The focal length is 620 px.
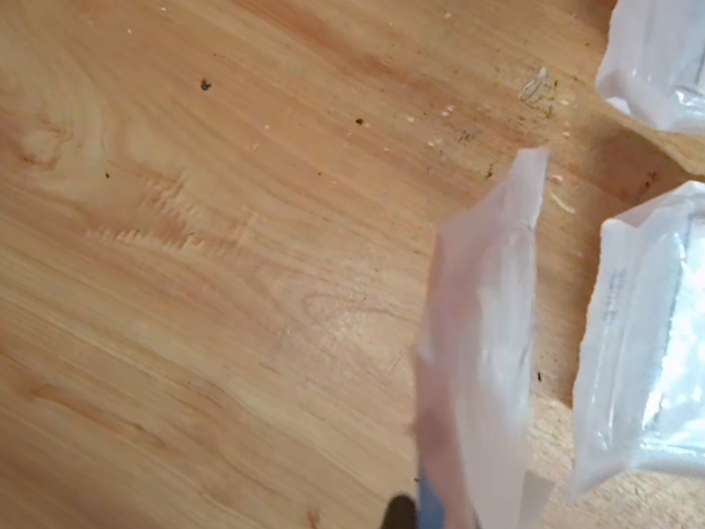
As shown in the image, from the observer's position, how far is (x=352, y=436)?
24.6 cm

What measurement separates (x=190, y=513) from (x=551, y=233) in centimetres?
18.1

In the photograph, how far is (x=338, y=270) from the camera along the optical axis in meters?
0.23

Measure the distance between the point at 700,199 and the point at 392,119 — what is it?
10.5 cm

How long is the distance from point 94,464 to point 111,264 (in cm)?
8.2

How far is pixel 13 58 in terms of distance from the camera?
0.776 feet

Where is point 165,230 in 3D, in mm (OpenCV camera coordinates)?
(-67, -13, 241)

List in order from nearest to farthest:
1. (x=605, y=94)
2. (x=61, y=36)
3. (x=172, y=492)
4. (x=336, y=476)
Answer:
(x=605, y=94) → (x=61, y=36) → (x=336, y=476) → (x=172, y=492)

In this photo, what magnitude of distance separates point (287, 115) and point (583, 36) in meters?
0.10

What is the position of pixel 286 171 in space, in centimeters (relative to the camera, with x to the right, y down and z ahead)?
(-2.2, -3.2, 22.1)

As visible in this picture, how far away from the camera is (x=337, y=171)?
216 millimetres

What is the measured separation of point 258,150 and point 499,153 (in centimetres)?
8.5

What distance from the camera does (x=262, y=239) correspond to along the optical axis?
0.23 metres

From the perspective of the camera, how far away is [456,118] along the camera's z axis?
200mm

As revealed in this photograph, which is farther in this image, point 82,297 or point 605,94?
point 82,297

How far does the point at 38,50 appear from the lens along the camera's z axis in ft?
0.77

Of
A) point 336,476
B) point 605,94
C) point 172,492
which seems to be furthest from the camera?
point 172,492

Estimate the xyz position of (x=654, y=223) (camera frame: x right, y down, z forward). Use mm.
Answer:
(94, -12, 180)

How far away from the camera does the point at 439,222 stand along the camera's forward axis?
21.2cm

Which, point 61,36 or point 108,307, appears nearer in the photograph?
point 61,36

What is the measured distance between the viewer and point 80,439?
0.28 m

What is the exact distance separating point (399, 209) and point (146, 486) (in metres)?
0.15

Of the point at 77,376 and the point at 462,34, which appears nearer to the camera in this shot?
the point at 462,34
